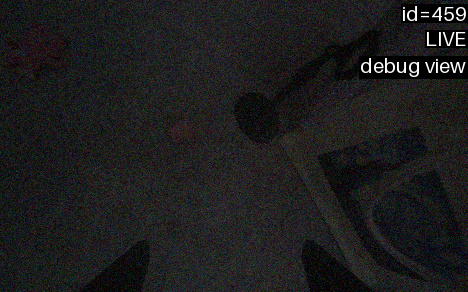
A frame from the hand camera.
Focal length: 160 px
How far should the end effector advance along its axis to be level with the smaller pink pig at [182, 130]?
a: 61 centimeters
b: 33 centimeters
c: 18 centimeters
c

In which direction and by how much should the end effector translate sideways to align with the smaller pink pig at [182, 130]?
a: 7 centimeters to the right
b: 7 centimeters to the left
b

